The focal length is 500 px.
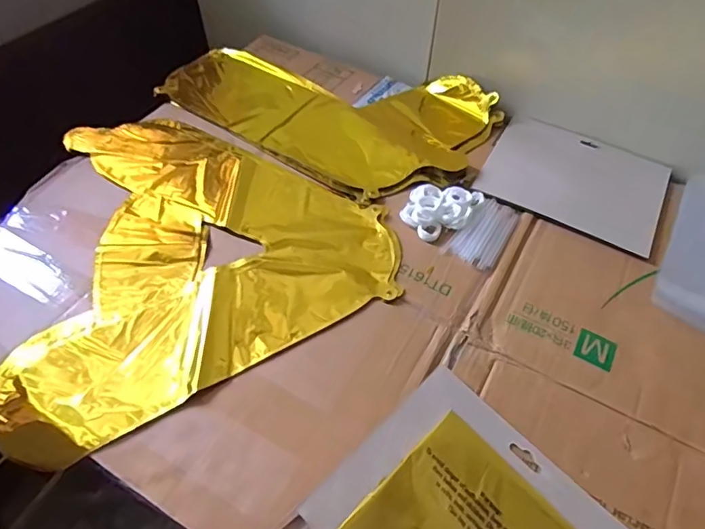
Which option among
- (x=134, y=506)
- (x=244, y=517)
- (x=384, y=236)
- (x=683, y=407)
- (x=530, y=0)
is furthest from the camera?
(x=134, y=506)

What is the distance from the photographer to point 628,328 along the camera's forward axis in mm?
461

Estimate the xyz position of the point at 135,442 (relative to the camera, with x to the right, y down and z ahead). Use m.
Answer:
(-0.169, 0.139, 0.394)

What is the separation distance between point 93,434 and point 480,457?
0.993 feet

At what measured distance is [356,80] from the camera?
70.6 cm

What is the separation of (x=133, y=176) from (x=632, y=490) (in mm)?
564

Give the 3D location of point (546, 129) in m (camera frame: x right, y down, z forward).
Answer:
(0.253, -0.176, 0.639)

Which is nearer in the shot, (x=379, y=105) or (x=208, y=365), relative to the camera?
(x=208, y=365)

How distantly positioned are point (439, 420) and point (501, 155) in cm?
34.9

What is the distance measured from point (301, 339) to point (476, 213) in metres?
0.231

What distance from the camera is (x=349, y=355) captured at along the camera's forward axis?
44.0cm

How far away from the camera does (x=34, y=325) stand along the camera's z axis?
458 mm

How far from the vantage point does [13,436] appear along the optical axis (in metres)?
0.405

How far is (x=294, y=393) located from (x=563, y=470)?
222 mm

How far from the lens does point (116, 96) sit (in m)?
0.980

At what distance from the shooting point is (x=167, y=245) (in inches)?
19.87

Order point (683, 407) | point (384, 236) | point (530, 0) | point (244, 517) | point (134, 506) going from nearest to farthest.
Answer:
point (244, 517) < point (683, 407) < point (384, 236) < point (530, 0) < point (134, 506)

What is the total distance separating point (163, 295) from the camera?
1.536 ft

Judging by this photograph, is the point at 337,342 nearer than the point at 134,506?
Yes

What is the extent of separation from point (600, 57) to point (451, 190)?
29.3 cm

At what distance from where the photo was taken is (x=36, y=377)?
0.427 meters

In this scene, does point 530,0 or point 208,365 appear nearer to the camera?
point 208,365

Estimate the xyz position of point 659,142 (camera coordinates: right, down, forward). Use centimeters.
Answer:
(41.4, -16.5, 65.9)
